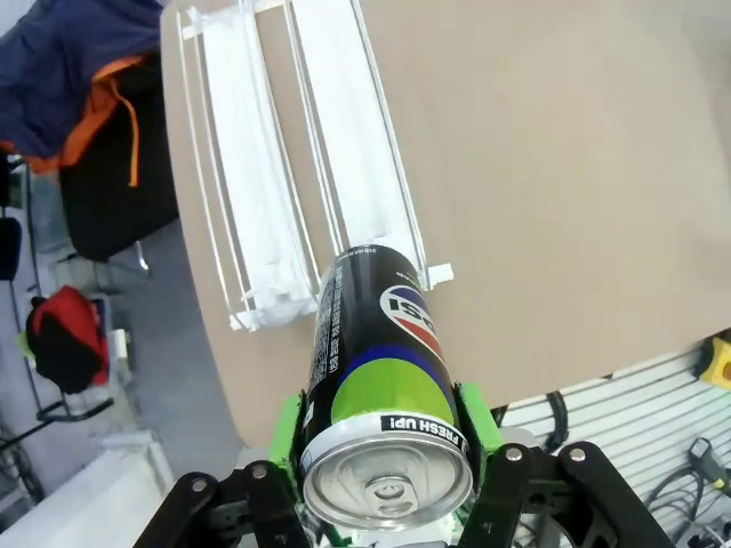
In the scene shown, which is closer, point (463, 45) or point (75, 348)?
point (463, 45)

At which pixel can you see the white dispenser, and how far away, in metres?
[286,194], 0.431 metres

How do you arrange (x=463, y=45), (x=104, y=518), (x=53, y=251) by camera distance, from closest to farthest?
(x=463, y=45), (x=104, y=518), (x=53, y=251)

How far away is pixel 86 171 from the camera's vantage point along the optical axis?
0.953 m

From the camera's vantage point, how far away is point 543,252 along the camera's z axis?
1.422ft

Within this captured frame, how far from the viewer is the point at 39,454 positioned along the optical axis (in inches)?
59.67

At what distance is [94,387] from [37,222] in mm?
687

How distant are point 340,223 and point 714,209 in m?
0.496

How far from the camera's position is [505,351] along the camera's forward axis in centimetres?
44.8

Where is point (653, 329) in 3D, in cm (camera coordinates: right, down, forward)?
(36.3, 6.1, 43.6)

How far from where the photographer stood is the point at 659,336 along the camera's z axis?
17.17 inches

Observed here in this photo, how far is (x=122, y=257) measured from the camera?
1.403 metres

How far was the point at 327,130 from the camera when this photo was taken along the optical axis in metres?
0.423

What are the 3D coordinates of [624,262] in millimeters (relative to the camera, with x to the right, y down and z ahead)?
(306, -22, 429)

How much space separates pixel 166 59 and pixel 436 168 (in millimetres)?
361

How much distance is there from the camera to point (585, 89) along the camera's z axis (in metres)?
0.408

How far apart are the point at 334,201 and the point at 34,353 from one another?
56.61 inches

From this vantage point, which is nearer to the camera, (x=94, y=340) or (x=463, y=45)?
(x=463, y=45)
